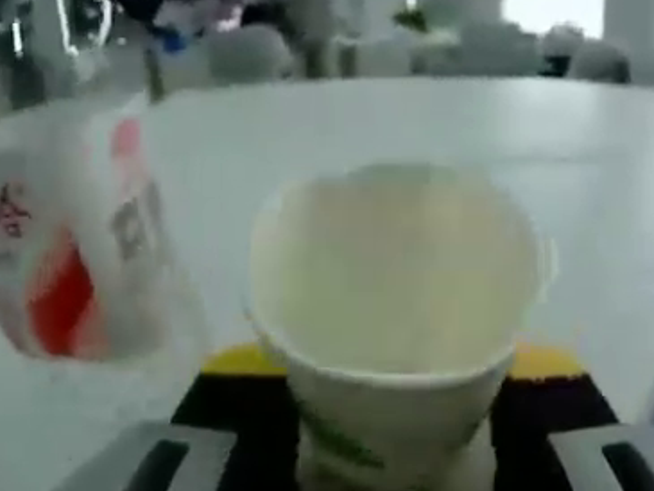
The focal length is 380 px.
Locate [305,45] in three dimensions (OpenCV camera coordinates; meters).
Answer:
(-0.174, -1.276, 2.228)

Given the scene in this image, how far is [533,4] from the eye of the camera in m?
2.845

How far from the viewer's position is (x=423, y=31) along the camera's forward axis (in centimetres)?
293.0

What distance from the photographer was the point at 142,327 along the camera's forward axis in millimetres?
76

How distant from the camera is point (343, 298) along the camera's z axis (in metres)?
0.111

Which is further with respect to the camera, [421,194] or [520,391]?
[421,194]

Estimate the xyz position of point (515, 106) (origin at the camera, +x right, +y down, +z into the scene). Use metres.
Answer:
(0.313, -0.228, 0.551)

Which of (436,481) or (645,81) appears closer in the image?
(436,481)

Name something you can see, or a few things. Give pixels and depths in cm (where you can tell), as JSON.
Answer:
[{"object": "clear plastic bottle", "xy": [51, 151]}, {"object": "white table", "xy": [606, 169], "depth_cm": 30.1}, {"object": "white paper cup", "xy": [395, 303], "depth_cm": 11.3}]

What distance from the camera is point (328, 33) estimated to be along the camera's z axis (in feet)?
7.236

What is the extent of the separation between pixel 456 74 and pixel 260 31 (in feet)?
3.714

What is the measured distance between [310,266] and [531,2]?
419.0 cm

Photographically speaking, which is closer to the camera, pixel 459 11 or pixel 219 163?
pixel 219 163

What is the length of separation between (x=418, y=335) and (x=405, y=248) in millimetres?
29

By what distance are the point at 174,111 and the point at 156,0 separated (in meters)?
2.744

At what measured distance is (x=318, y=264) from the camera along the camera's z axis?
10.5 cm

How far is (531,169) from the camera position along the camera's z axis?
1.027 ft

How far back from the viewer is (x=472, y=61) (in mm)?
1785
